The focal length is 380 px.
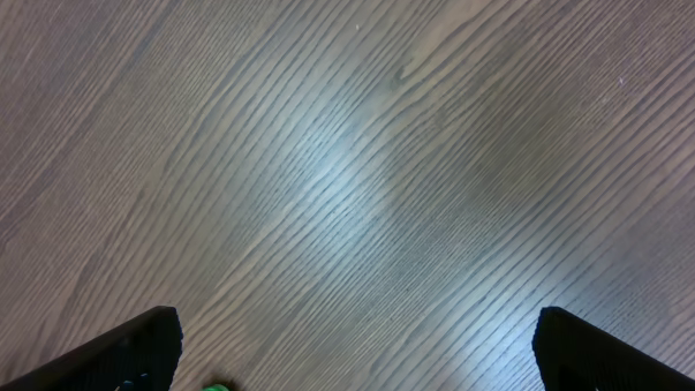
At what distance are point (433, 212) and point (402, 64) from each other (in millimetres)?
135

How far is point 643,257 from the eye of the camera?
1.046 ft

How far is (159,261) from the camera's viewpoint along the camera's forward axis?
0.382 m

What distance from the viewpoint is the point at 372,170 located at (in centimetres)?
34.1

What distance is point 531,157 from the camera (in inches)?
12.61

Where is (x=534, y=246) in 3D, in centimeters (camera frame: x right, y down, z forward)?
(16.6, 4.5, 33.0)

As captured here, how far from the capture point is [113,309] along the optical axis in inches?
15.63

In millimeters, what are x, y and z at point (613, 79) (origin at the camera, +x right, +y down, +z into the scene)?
(221, -97, 304)

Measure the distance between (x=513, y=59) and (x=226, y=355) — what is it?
1.288 ft

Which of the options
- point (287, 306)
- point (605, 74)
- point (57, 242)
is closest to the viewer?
point (605, 74)

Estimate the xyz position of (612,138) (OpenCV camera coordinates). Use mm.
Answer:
(224, -48, 310)

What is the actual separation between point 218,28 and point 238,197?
158mm

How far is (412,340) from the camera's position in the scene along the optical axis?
0.357 m

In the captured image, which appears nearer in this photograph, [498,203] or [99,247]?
[498,203]

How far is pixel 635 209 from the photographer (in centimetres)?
31.4

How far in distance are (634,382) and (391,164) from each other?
0.282 m

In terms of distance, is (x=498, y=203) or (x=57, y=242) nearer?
(x=498, y=203)

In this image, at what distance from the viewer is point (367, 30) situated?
1.067ft

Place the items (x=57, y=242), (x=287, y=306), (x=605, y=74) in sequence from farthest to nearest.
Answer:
(x=57, y=242)
(x=287, y=306)
(x=605, y=74)

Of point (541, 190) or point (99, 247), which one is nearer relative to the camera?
point (541, 190)

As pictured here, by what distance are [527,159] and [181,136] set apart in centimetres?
32.0

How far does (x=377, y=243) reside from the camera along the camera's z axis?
0.349 meters

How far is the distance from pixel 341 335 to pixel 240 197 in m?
0.166
